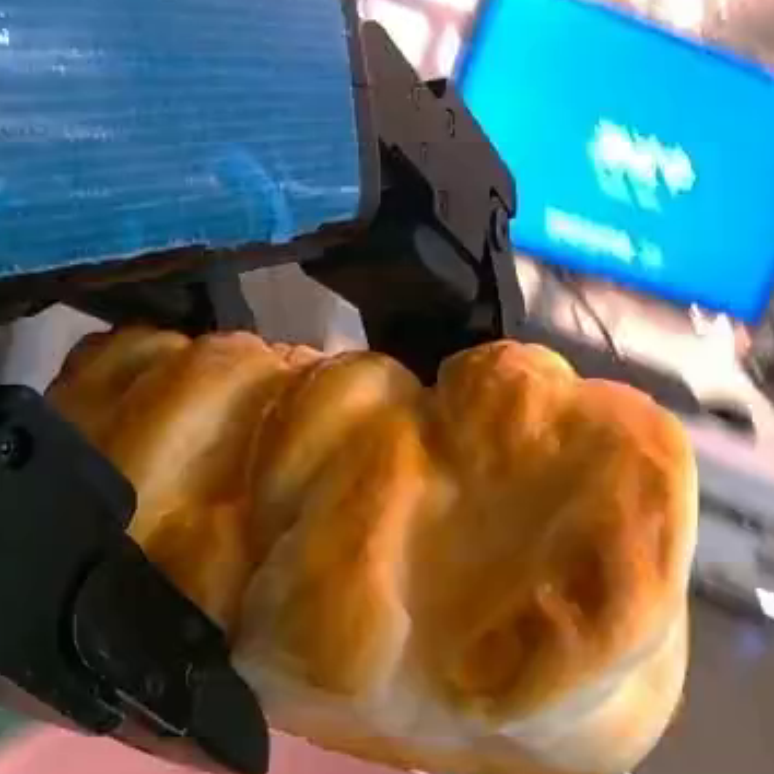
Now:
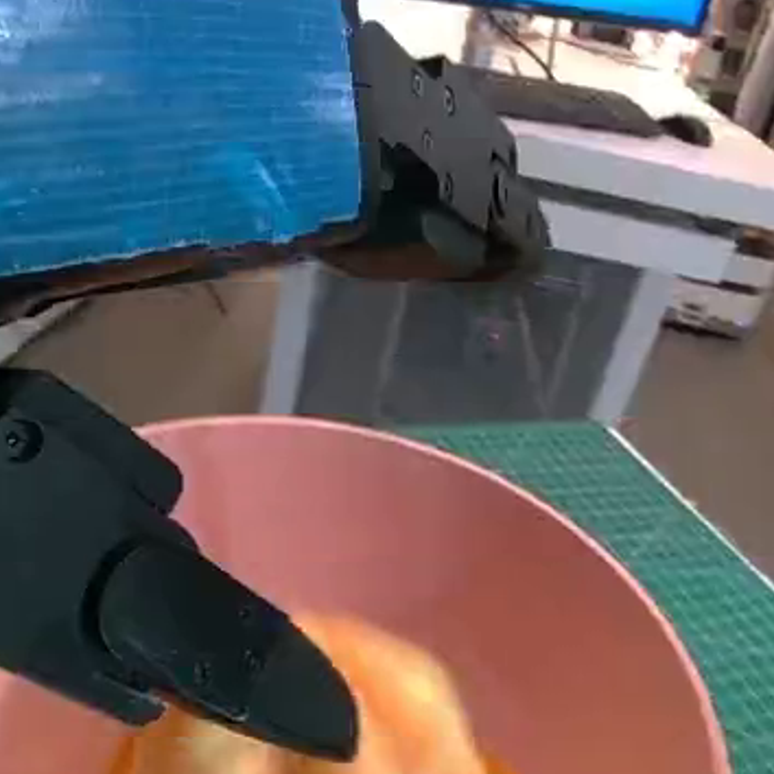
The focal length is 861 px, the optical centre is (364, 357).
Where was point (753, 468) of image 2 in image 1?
[761, 770]
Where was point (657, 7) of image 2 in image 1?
[720, 297]
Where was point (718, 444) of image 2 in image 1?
[726, 735]
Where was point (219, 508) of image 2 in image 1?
out of view
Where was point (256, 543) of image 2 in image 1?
out of view
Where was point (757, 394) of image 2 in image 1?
out of view
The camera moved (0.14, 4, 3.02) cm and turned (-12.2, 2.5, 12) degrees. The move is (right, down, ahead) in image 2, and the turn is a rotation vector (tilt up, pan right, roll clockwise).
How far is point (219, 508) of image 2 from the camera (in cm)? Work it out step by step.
In image 1: out of view, so can't triangulate
Estimated depth: about 28.0 cm
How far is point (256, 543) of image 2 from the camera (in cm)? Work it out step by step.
In image 1: out of view, so can't triangulate
Estimated depth: about 29.0 cm
